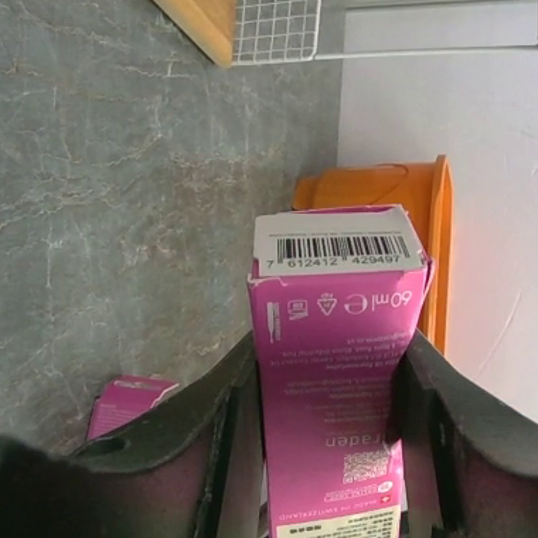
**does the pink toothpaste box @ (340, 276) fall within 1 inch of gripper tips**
No

